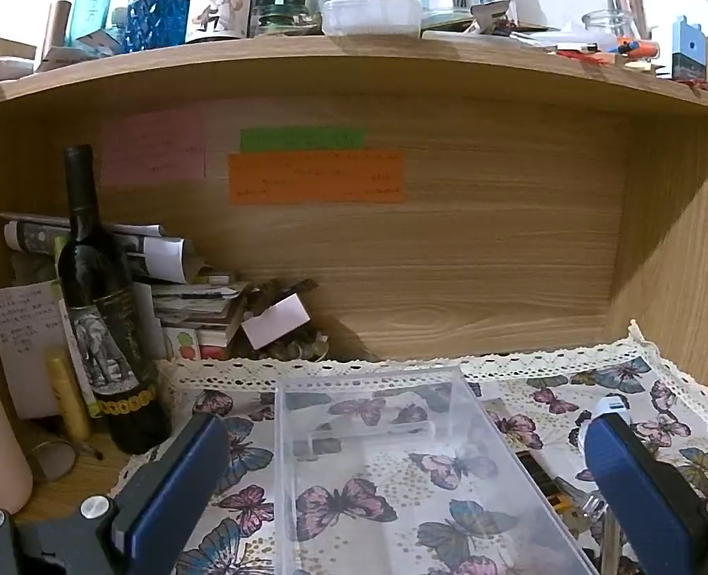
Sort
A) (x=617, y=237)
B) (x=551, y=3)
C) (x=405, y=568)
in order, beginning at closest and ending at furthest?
(x=405, y=568), (x=551, y=3), (x=617, y=237)

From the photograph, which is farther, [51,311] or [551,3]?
[551,3]

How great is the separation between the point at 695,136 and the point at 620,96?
5.59 inches

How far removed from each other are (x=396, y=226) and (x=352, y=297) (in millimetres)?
105

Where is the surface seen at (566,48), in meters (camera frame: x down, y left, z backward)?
(-0.196, -0.165, -0.274)

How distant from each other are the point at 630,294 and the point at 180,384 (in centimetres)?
57.9

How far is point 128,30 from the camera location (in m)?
0.26

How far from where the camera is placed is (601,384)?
454 millimetres

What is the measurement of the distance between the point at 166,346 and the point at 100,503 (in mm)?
380

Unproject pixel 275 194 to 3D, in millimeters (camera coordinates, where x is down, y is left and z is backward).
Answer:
(-110, 95, -493)

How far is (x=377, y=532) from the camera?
0.923ft

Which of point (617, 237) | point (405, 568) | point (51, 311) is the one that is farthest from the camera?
point (617, 237)

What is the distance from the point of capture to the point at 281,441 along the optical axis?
0.28 m

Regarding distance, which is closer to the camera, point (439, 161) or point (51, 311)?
point (51, 311)

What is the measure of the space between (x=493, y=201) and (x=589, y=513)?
37.7cm

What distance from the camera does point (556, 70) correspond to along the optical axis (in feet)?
0.85

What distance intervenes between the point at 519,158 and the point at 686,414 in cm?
37.7

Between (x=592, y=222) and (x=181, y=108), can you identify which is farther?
(x=592, y=222)

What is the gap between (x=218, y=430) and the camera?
10.1cm

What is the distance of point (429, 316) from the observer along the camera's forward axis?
0.55 m

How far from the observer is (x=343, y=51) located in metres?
0.25

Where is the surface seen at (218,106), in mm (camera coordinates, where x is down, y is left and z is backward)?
(-210, 164, -454)

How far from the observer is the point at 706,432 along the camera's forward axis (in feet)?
1.06
